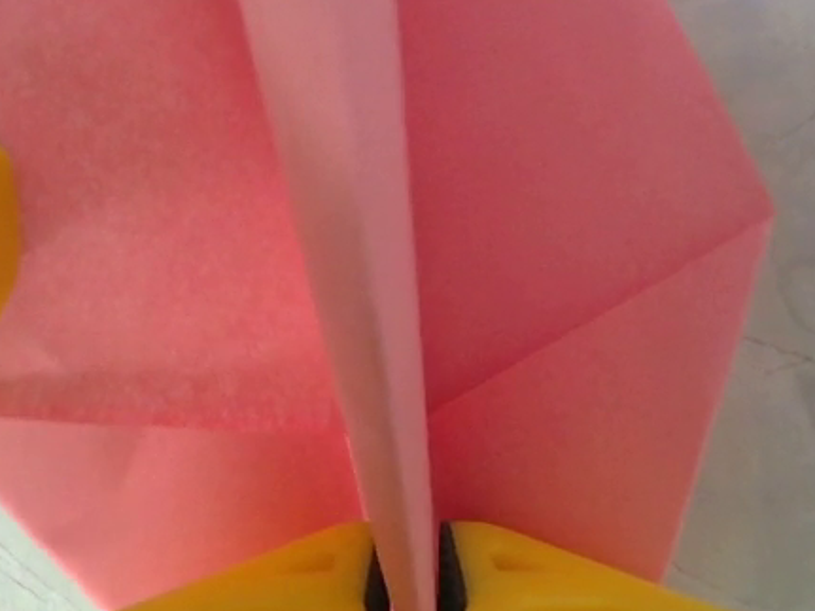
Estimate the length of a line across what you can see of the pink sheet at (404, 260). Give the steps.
Real span: about 8.1 cm
Endpoints: (25, 222), (748, 296)
Span in the image = sqrt((748 - 25)^2 + (296 - 222)^2) = 727 px
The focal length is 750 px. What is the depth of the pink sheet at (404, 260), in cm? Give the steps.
Distance = focal length * real span / span in the image = 750 * 8.1 / 727 = 8.4 cm
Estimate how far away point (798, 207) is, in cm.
8.0
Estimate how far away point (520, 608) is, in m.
0.068
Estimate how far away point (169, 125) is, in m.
0.082
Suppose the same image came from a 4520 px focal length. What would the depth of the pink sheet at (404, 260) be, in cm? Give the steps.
Distance = focal length * real span / span in the image = 4520 * 8.1 / 727 = 50.4 cm
